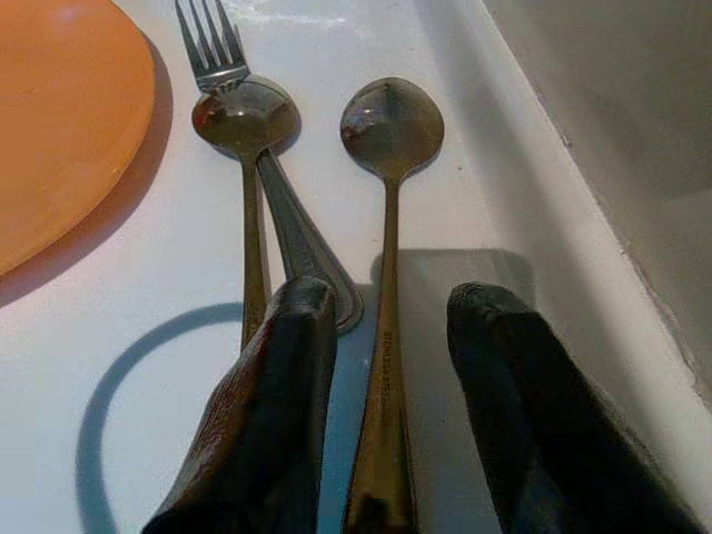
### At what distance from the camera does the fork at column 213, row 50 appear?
I'd say 0.223 m.

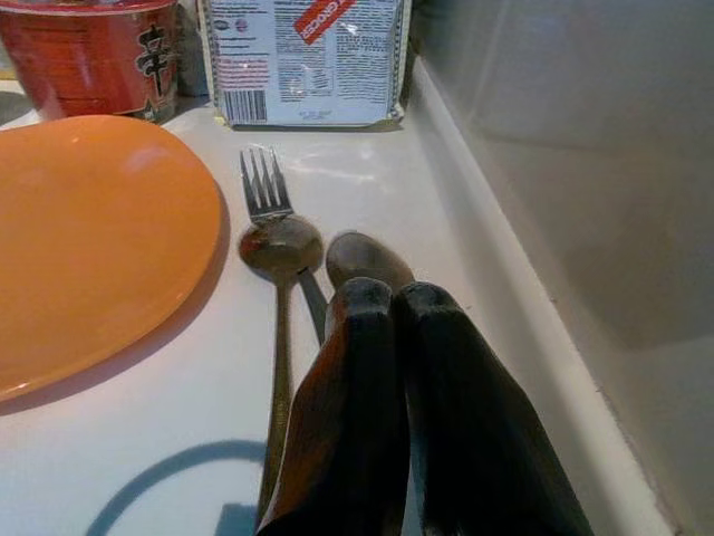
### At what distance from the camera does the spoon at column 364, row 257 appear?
I'd say 0.233 m.

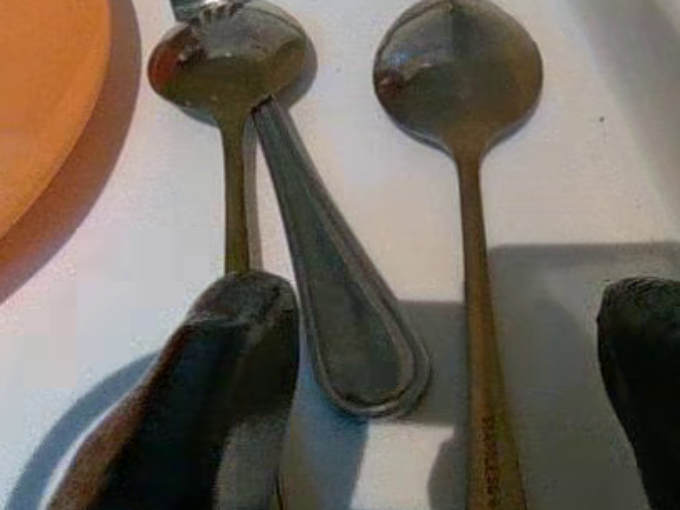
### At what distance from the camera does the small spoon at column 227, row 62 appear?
I'd say 0.186 m.

